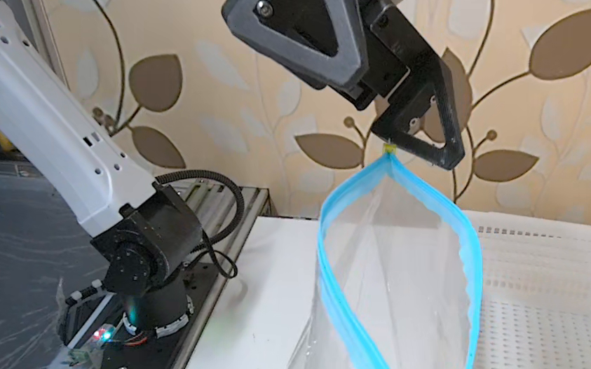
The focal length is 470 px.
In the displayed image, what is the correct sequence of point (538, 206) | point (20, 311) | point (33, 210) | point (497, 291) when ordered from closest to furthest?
point (497, 291), point (20, 311), point (538, 206), point (33, 210)

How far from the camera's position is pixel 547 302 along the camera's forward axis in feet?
1.843

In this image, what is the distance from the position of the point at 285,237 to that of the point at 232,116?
0.205m

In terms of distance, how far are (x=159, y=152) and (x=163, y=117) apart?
0.059 metres

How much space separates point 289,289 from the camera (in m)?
0.644

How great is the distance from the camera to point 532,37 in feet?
2.162

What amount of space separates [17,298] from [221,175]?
29.0 cm

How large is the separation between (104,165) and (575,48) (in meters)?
0.623

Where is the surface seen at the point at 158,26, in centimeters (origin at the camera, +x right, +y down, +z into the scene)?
(-17.7, -20.4, 78.9)

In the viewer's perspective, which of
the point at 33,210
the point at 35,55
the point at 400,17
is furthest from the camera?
the point at 33,210

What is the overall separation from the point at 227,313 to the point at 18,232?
0.340m

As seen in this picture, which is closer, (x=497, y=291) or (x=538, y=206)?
(x=497, y=291)

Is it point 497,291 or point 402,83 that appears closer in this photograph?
point 402,83

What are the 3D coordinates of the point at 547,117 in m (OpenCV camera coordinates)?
(0.402, -0.107, 0.701)

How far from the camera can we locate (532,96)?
694 millimetres

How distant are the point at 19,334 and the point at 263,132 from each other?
0.404 metres

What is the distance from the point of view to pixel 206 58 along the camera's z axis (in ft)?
2.599

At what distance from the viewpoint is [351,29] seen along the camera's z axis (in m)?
0.226

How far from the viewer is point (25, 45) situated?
0.492 metres

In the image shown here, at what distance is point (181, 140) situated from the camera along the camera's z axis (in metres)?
0.862

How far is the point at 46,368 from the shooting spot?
0.562 metres

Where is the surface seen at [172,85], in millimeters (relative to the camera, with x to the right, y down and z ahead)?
(-169, -135, 823)

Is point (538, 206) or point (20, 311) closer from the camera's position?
point (20, 311)
